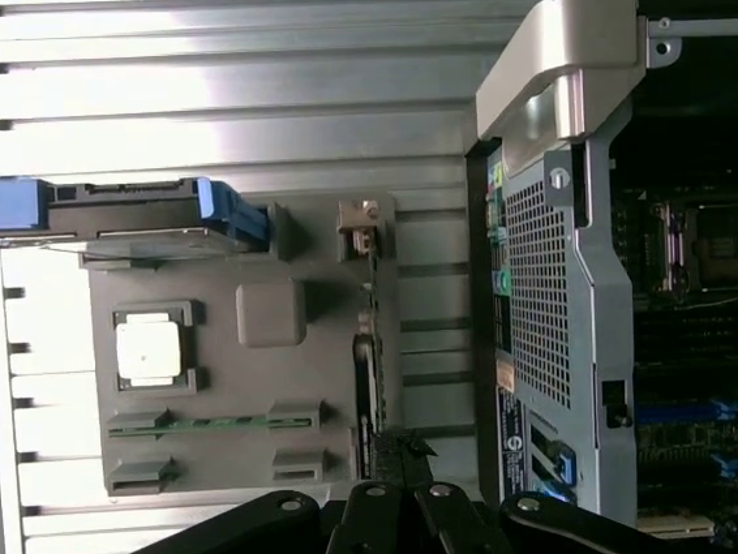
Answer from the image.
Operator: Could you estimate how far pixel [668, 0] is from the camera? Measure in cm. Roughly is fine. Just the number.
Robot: 21
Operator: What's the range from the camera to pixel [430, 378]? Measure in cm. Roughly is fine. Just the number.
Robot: 37
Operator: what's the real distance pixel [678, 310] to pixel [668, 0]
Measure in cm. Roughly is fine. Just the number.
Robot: 22
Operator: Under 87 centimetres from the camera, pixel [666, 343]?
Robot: Yes.
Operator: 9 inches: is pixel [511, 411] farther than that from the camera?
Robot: Yes.
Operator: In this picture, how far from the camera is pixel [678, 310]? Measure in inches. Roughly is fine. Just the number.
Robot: 14
